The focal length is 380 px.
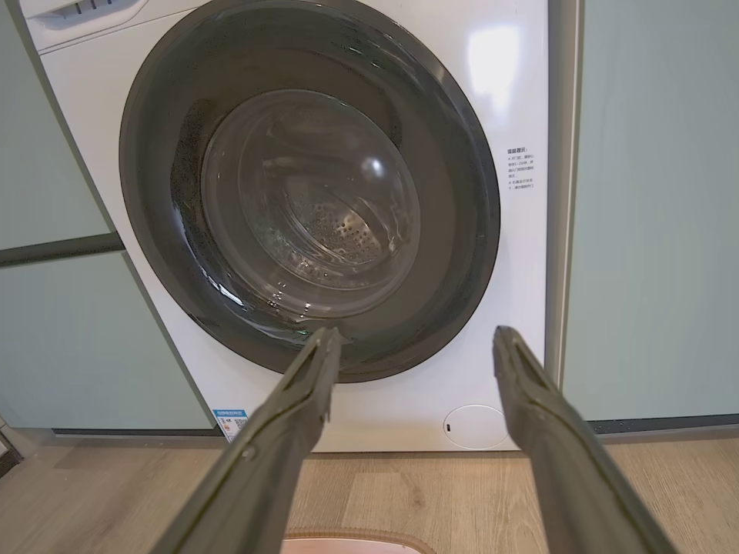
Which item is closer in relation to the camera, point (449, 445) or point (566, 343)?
point (566, 343)

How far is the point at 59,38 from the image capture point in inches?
18.83

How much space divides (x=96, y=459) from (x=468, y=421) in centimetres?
85.0

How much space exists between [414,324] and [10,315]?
29.44 inches

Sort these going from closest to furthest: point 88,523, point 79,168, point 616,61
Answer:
point 616,61
point 79,168
point 88,523

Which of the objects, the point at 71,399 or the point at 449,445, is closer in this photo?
the point at 449,445

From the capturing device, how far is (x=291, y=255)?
0.57 metres

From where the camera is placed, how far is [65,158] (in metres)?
0.56

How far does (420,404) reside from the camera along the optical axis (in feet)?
2.04

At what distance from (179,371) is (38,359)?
1.002 ft

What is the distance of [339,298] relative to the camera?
1.866ft

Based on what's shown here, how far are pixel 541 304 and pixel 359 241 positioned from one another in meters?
0.27

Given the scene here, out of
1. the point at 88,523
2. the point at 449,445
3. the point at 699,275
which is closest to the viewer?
the point at 699,275

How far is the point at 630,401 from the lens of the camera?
56.2 cm

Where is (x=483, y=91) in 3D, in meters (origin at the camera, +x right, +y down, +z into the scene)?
(0.124, -0.203, 0.402)

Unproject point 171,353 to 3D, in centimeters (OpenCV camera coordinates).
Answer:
(-34.4, 13.4, 69.9)

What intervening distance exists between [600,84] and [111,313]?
79.5 centimetres

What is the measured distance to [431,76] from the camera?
0.38 meters

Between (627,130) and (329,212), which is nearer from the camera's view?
(627,130)

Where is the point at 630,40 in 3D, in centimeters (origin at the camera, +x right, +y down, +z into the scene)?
(27.3, -25.0, 36.2)

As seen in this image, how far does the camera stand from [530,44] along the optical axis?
0.38 meters

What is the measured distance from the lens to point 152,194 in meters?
0.52

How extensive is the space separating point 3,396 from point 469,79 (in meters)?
1.12
